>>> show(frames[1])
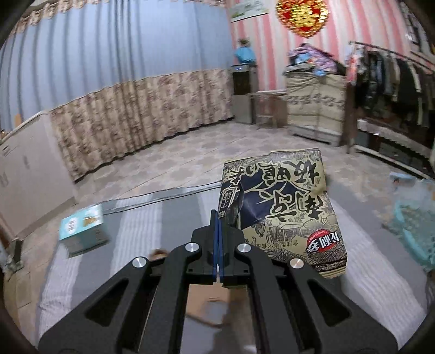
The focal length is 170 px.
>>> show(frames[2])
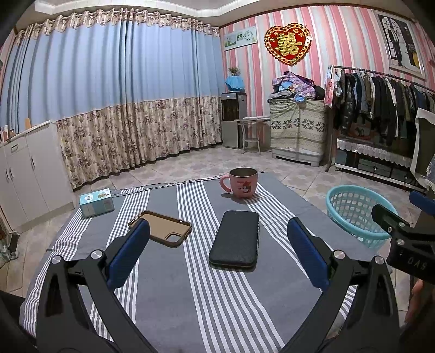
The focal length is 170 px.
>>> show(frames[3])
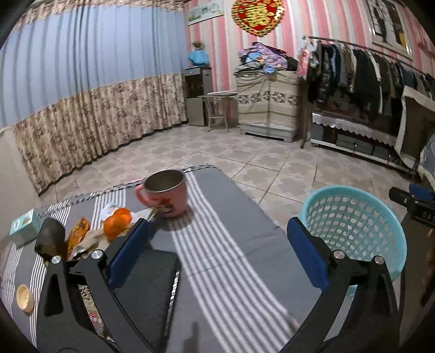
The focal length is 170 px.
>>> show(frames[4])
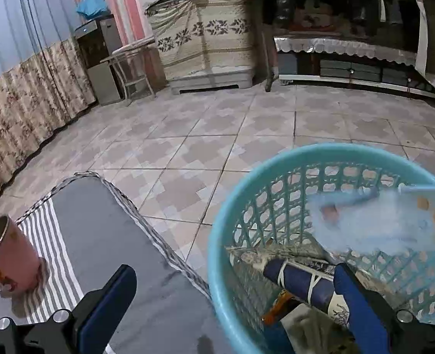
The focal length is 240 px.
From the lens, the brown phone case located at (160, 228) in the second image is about 35 cm away.
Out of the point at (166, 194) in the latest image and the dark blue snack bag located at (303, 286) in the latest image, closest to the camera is the dark blue snack bag located at (303, 286) in the latest image.
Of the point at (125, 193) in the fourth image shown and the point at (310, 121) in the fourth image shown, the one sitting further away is the point at (310, 121) in the fourth image shown.
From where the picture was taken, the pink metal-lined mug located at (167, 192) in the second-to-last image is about 26 cm away.
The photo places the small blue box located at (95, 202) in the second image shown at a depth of 38 cm.
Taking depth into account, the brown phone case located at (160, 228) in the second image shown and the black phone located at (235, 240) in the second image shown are 17 cm apart.
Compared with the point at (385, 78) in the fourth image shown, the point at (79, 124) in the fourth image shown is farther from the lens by 80 cm.
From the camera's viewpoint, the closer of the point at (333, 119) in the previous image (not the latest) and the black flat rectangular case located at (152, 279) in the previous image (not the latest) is the black flat rectangular case located at (152, 279) in the previous image (not the latest).
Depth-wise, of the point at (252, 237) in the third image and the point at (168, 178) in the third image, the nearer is the point at (252, 237) in the third image.
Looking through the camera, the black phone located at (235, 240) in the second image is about 29 cm away.
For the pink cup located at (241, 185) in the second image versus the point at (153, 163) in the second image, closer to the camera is the pink cup located at (241, 185) in the second image.
